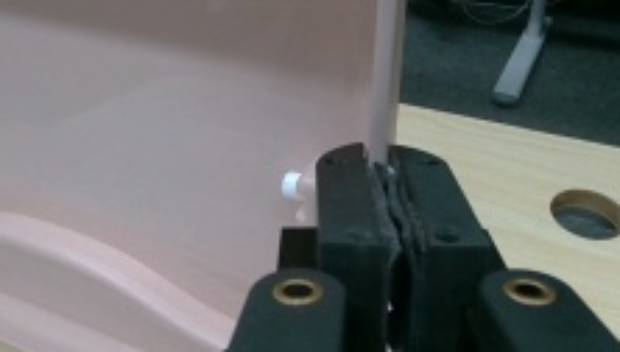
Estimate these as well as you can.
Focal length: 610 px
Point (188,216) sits 18.6 centimeters from the camera.
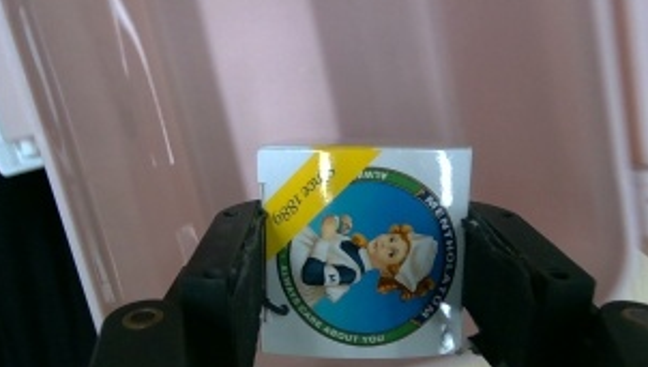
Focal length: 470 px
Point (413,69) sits 25.1 centimeters from the camera.
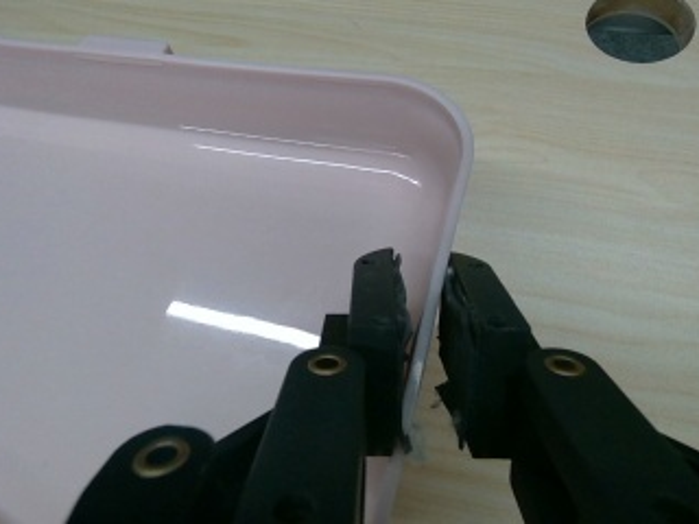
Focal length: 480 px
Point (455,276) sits 9.6 centimeters from the camera.
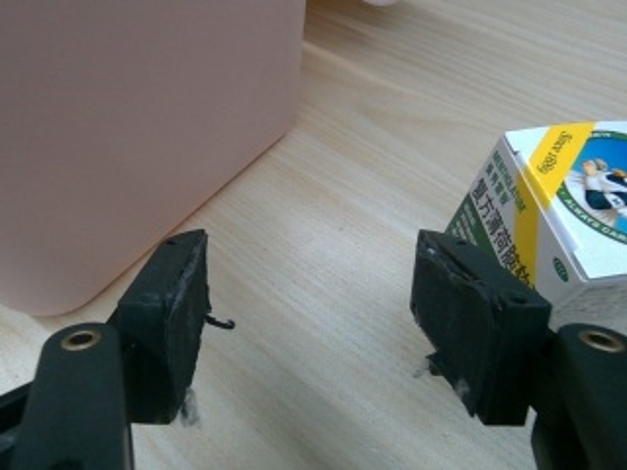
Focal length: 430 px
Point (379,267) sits 16.5 centimeters from the camera.
